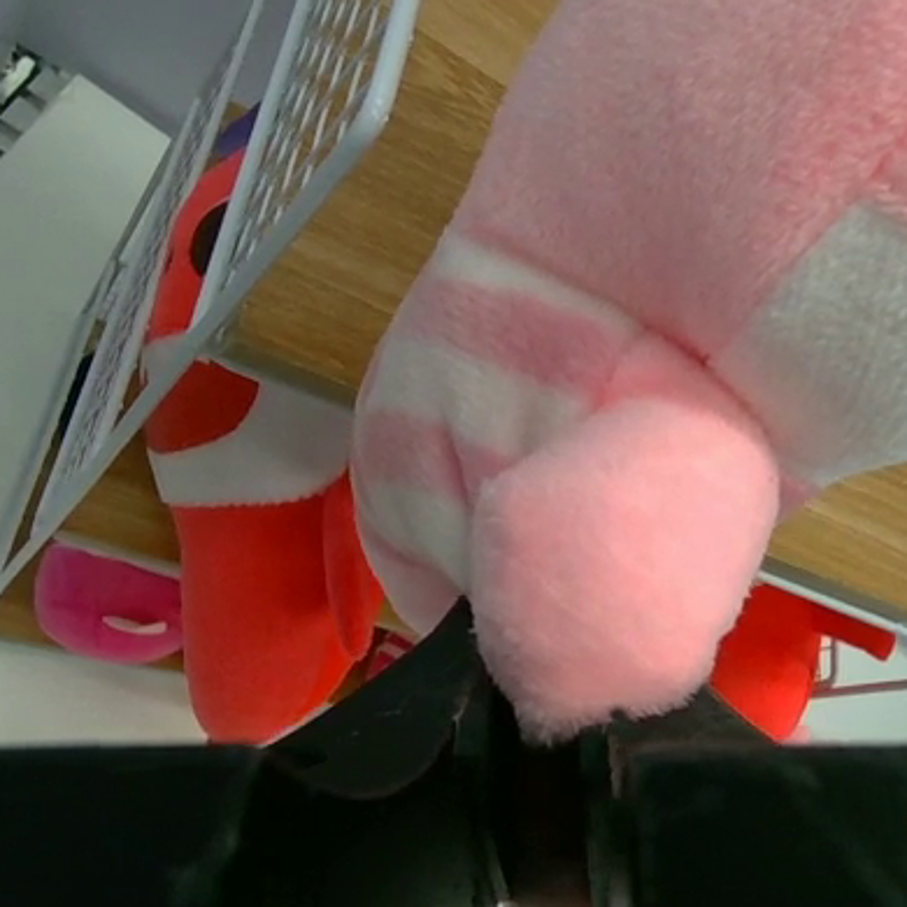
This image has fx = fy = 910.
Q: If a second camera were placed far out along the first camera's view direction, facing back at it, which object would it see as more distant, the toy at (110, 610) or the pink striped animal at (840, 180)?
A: The pink striped animal.
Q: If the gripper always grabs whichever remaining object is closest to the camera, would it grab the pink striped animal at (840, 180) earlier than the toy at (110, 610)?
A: Yes.
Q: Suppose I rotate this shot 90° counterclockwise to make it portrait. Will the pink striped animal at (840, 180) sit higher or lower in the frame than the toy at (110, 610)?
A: Higher.
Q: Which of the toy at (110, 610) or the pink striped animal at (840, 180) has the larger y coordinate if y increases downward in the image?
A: The toy.
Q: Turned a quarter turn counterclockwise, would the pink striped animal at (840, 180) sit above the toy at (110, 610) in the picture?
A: Yes.
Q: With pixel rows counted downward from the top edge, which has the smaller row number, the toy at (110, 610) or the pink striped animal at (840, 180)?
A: The pink striped animal.
